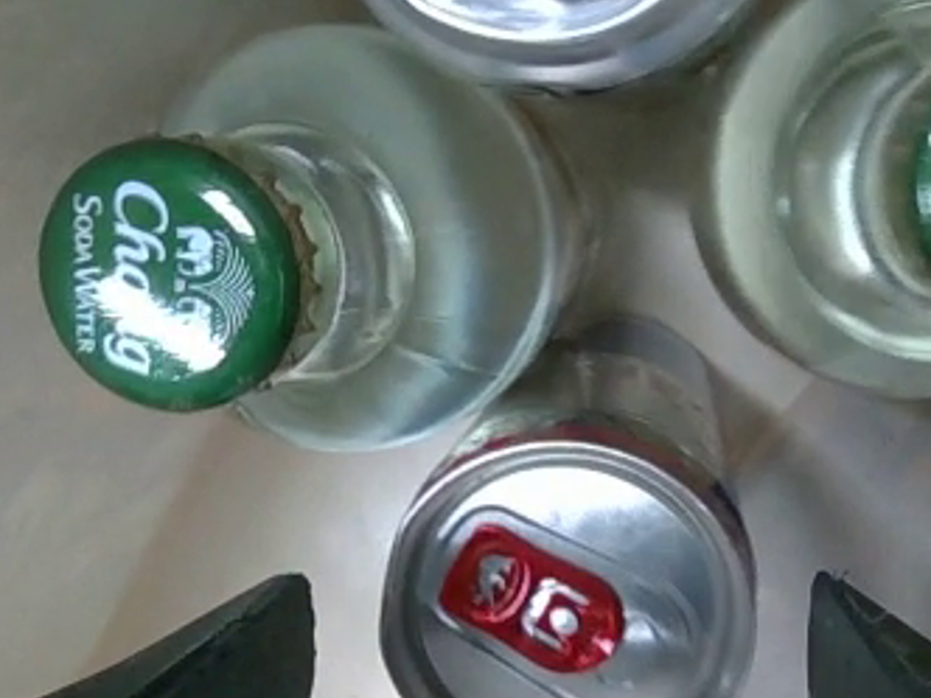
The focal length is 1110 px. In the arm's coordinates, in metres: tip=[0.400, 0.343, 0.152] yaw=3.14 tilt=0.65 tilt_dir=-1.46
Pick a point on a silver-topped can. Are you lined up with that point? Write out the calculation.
Silver-topped can: at (567, 576)
Spot straight below the gripper: (555, 601)
Error right in the picture ~ 0.002 m
Error up in the picture ~ 0.004 m
Picture right, in the arm's axes = (cos(yaw), sin(yaw)) = (cos(3.14), sin(3.14)) = (-1.000, 0.002)
Picture up, in the arm's axes = (-sin(yaw), cos(yaw)) = (-0.002, -1.000)
Move = error right * picture right + error up * picture up = 0.002 * (-1.000, 0.002) + 0.004 * (-0.002, -1.000) = (-0.002, -0.004) m
Target = tip + move = (0.400, 0.343) + (-0.002, -0.004) = (0.398, 0.339) m
Distance to move = sqrt((-0.002)**2 + (-0.004)**2) = 0.004 m
Lined up (within 0.02 m)? 0.004 < 0.02, so yes
